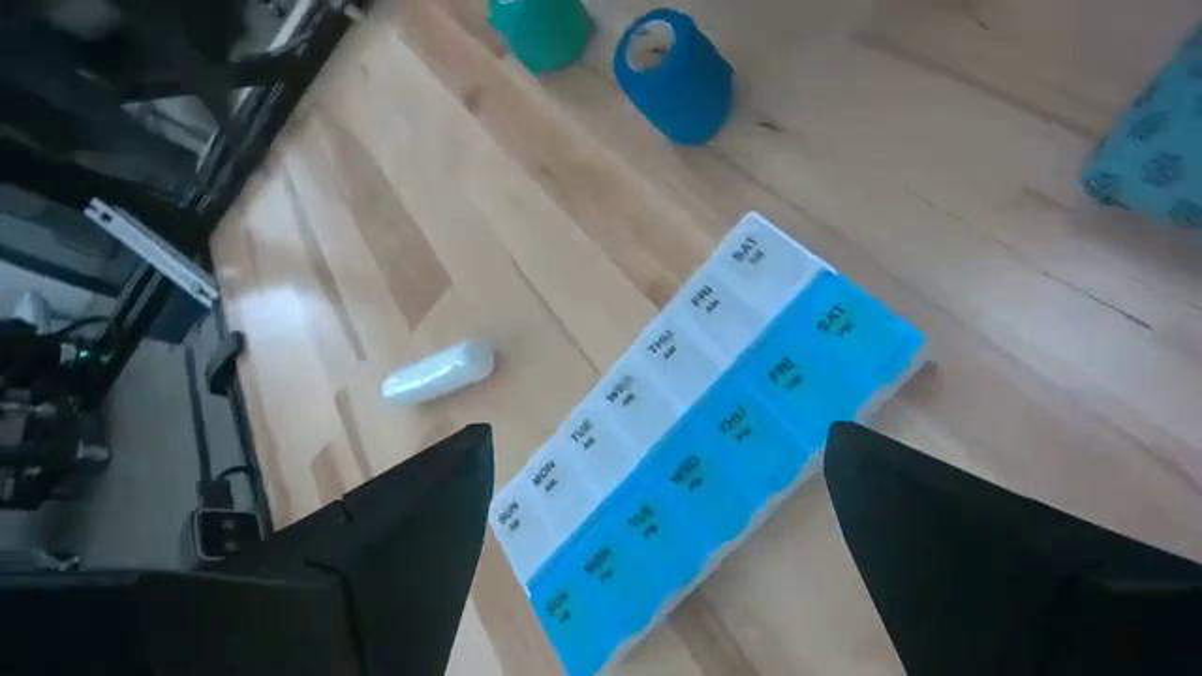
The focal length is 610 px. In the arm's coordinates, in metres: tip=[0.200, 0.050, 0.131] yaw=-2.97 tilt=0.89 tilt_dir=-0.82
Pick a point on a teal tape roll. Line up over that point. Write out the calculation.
Teal tape roll: at (539, 40)
Going straight down, the gripper lands at: (863, 509)
Gap right in the image: about -0.149 m
Gap up in the image: about 0.294 m
Image right, in the arm's axes = (cos(yaw), sin(yaw)) = (cos(-2.97), sin(-2.97)) = (-0.985, -0.171)
Image up, in the arm's axes = (-sin(yaw), cos(yaw)) = (0.171, -0.985)
Move = gap right * image right + gap up * image up = -0.149 * (-0.985, -0.171) + 0.294 * (0.171, -0.985) = (0.197, -0.264) m
New position = tip + move = (0.200, 0.050) + (0.197, -0.264) = (0.397, -0.214) m
Distance to move = sqrt(0.197^2 + (-0.264)^2) = 0.329 m
Already lined up (within 0.02 m)? 0.329 >= 0.02, so no
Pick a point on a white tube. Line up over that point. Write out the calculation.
White tube: at (457, 367)
Going straight down, the gripper lands at: (863, 509)
Gap right in the image: about -0.204 m
Gap up in the image: about 0.087 m
Image right, in the arm's axes = (cos(yaw), sin(yaw)) = (cos(-2.97), sin(-2.97)) = (-0.985, -0.171)
Image up, in the arm's axes = (-sin(yaw), cos(yaw)) = (0.171, -0.985)
Move = gap right * image right + gap up * image up = -0.204 * (-0.985, -0.171) + 0.087 * (0.171, -0.985) = (0.216, -0.051) m
New position = tip + move = (0.200, 0.050) + (0.216, -0.051) = (0.416, -0.001) m
Distance to move = sqrt(0.216^2 + (-0.051)^2) = 0.222 m
Already lined up (within 0.02 m)? 0.222 >= 0.02, so no
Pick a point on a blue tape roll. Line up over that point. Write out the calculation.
Blue tape roll: at (678, 91)
Going straight down, the gripper lands at: (863, 509)
Gap right in the image: about -0.051 m
Gap up in the image: about 0.198 m
Image right, in the arm's axes = (cos(yaw), sin(yaw)) = (cos(-2.97), sin(-2.97)) = (-0.985, -0.171)
Image up, in the arm's axes = (-sin(yaw), cos(yaw)) = (0.171, -0.985)
Move = gap right * image right + gap up * image up = -0.051 * (-0.985, -0.171) + 0.198 * (0.171, -0.985) = (0.084, -0.186) m
New position = tip + move = (0.200, 0.050) + (0.084, -0.186) = (0.284, -0.136) m
Distance to move = sqrt(0.084^2 + (-0.186)^2) = 0.204 m
Already lined up (within 0.02 m)? 0.204 >= 0.02, so no
